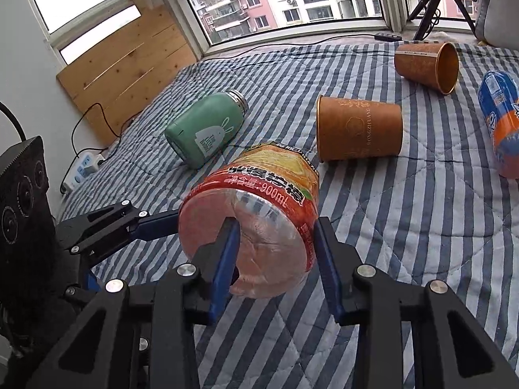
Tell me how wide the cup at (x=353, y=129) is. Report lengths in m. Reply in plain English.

I'd put it at 0.058 m.

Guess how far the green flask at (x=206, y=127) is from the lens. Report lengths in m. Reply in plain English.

I'd estimate 0.320 m.

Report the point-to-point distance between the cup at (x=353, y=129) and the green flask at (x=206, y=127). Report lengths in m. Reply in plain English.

I get 0.192 m.

